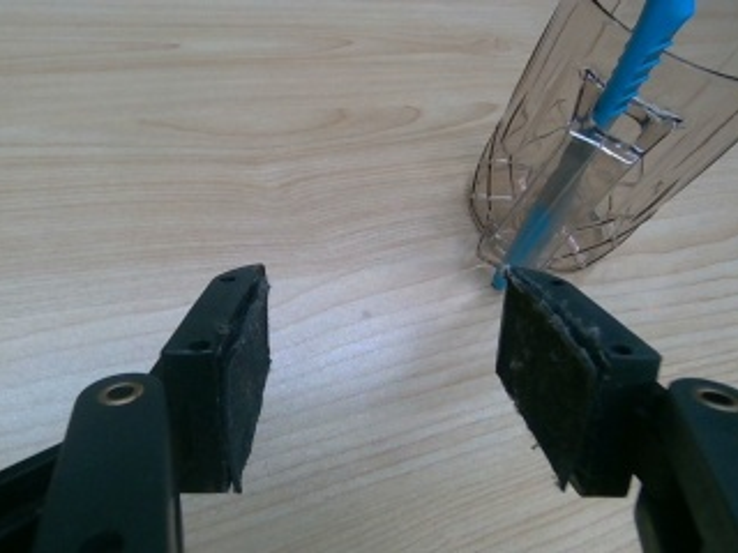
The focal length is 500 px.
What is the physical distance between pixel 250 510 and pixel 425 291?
0.342 ft

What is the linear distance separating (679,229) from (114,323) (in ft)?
0.882

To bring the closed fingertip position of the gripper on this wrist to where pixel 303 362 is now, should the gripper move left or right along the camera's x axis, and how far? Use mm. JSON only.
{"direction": "left", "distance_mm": 25}

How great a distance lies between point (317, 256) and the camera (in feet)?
0.660

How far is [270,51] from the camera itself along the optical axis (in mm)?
270

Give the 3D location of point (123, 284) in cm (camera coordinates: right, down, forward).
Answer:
(-8.8, 0.3, 17.3)

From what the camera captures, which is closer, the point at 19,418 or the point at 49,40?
the point at 19,418

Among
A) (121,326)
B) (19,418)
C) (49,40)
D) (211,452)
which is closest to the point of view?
(211,452)

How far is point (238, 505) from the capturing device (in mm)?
144

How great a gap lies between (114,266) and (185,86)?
0.357 ft

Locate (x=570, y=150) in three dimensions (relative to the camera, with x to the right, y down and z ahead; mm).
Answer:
(59, -37, 151)

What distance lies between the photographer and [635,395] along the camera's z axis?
2.88 inches

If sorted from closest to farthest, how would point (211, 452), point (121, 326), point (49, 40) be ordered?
point (211, 452) < point (121, 326) < point (49, 40)

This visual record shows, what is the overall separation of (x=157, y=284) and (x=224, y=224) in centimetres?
3.7

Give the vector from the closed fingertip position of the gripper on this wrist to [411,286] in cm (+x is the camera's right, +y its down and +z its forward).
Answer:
(1.5, -0.3, 9.1)

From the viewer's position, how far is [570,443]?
79mm

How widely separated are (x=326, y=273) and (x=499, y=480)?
0.096 meters

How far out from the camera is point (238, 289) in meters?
0.090

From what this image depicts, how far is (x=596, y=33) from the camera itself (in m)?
0.154

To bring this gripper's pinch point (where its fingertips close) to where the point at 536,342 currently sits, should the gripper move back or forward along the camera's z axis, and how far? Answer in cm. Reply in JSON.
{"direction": "back", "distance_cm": 2.4}

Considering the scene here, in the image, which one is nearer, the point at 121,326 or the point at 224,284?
the point at 224,284

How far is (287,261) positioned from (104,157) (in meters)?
0.090

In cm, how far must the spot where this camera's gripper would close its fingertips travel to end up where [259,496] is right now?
7.6

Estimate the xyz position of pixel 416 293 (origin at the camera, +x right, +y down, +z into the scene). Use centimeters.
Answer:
(1.9, 0.7, 20.3)

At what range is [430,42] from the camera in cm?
31.3

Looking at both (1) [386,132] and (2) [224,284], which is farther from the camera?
(1) [386,132]

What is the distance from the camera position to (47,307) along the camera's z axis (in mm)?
162
